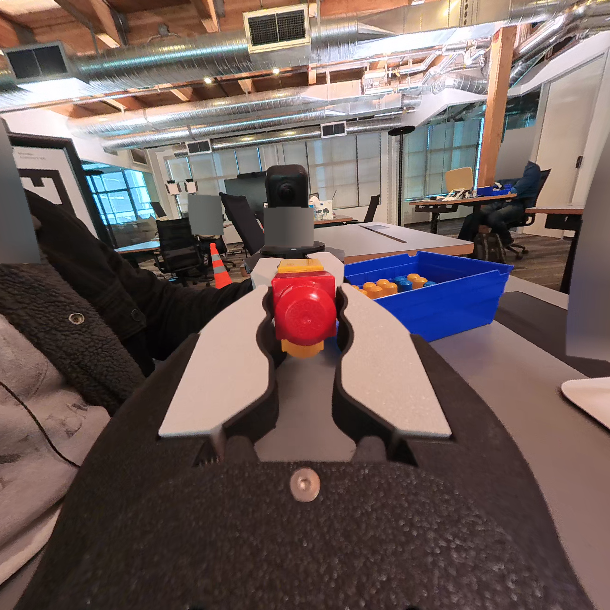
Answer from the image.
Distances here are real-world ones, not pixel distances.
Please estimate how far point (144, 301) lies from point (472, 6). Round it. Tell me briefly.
My estimate is 15 ft.
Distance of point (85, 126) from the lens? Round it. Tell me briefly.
15 ft, roughly.
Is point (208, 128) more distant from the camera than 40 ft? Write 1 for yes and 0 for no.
0
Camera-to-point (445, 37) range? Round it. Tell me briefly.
Roughly 10 ft.
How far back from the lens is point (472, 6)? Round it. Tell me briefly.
Point (472, 6) sits about 9 ft away.
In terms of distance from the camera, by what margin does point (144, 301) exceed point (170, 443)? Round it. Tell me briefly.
1 ft more distance.
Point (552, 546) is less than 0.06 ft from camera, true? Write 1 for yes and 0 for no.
0
